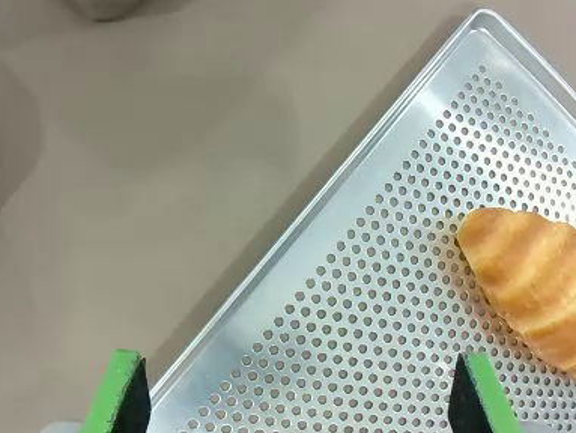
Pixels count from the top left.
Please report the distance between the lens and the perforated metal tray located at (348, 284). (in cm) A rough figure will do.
Around 27 cm
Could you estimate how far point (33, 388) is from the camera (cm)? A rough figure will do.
Around 24 cm
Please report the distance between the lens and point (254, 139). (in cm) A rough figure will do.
Around 27 cm
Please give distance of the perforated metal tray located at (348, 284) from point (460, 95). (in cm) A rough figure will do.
Around 13 cm
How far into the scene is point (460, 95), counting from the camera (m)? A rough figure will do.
Around 0.30 m
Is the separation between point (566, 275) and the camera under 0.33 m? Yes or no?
Yes
